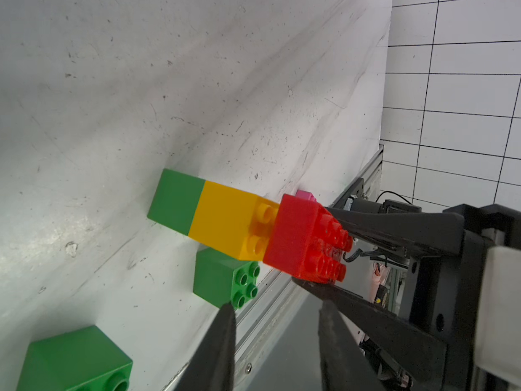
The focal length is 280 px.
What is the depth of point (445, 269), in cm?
15.1
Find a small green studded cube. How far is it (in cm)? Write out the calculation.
Position in the image: (77, 368)
Edges: (23, 365), (131, 365)
Span in pixels = 131 − 23 = 108 px
Actual span ≈ 4.9 cm
Distance = focal length × actual span ÷ span in pixels = 280 × 4.9 ÷ 108 = 12.7 cm
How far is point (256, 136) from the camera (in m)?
0.270
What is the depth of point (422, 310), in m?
0.169
